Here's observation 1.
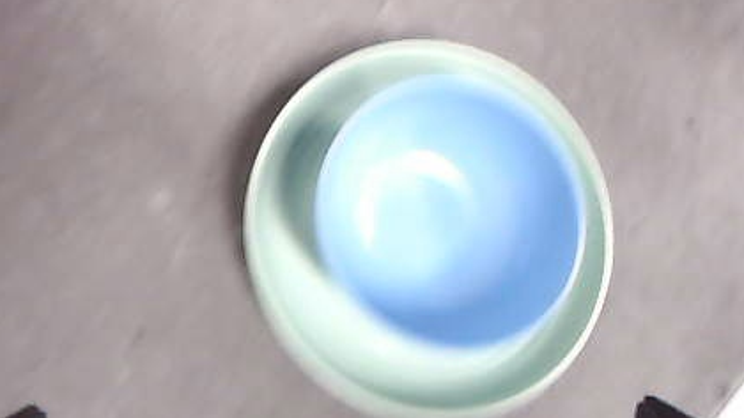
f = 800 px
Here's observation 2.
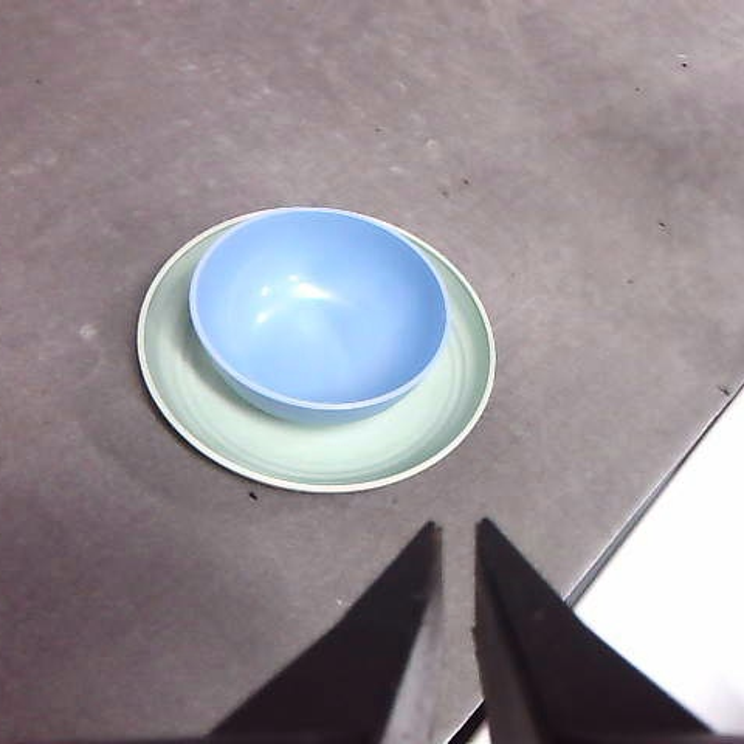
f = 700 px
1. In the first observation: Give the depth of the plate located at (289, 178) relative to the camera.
41.8 centimeters
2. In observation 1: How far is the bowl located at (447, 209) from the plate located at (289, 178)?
9.0 centimeters
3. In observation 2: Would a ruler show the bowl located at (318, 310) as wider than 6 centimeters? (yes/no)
yes
